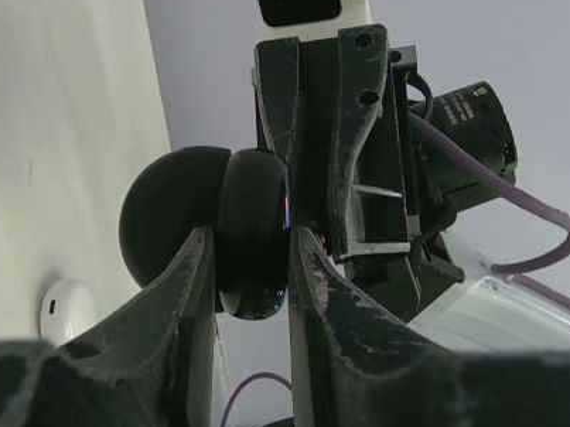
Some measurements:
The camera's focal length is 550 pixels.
Quick check: how far is the spot at pixel (x=246, y=228) from the spot at pixel (x=12, y=88)? In centimetres, please. Answer in JSON.
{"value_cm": 24.4}
Is it more than 60 centimetres from the camera to the spot at pixel (x=12, y=88)? Answer in JSON.
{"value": false}
Range to the spot at pixel (x=55, y=205)? In centimetres, please. Answer in JSON.
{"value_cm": 35.6}
Tell me the distance from the viewpoint to the spot at pixel (x=246, y=228). In centimetres, please. Answer in JSON.
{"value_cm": 13.5}
What is the distance between the spot at pixel (x=55, y=205) and the spot at pixel (x=269, y=289), measured point to point? In centimetres, please. Answer in JSON.
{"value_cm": 26.2}
For this image, determine the depth of the spot at pixel (x=269, y=289). In centimetres, please. Answer in JSON.
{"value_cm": 14.1}
what is distance of the spot at pixel (x=427, y=135) to the camera
In centimetres, please. Answer in JSON.
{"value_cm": 30.2}
From where this photo was taken, how far away is the spot at pixel (x=13, y=296)? In centimetres, please. Answer in JSON.
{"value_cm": 29.7}
